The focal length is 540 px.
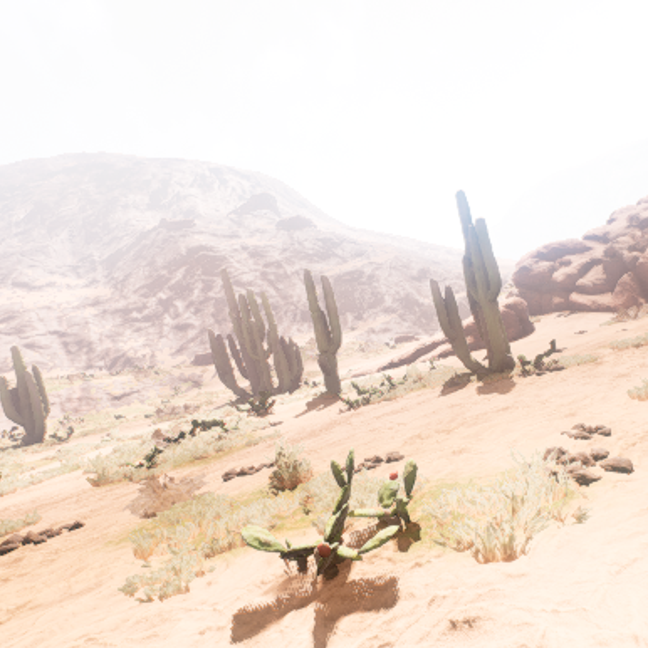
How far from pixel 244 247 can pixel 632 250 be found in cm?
5243

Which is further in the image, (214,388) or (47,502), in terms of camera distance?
(214,388)

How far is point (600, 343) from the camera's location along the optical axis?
38.2ft

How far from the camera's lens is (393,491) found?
355cm

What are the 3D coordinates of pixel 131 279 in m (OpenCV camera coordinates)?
(-21.26, -4.47, 66.63)

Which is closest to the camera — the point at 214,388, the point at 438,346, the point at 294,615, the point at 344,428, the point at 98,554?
the point at 294,615

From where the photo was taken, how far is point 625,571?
210 centimetres

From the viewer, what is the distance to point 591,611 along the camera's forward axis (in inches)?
73.3

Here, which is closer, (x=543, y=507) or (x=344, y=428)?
(x=543, y=507)

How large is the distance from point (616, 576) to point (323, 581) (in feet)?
5.24

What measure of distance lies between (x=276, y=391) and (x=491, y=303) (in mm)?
11613

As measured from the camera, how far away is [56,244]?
81.5 m

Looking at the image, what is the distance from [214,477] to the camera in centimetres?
725

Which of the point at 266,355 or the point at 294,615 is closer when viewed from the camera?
the point at 294,615

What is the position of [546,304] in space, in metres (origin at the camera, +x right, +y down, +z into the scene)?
(9.51, -0.78, 21.95)

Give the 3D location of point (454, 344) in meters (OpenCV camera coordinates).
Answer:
(2.86, 0.49, 11.40)

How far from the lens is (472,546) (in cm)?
282

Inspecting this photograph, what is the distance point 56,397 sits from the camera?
106ft

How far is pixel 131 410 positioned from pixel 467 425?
28.1m

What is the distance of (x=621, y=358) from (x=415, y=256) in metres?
58.5

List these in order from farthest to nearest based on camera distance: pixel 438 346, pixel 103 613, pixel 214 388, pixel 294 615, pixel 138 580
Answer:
pixel 214 388 → pixel 438 346 → pixel 138 580 → pixel 103 613 → pixel 294 615

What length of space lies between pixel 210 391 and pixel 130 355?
20.7m

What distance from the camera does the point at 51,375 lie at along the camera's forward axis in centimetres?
4901
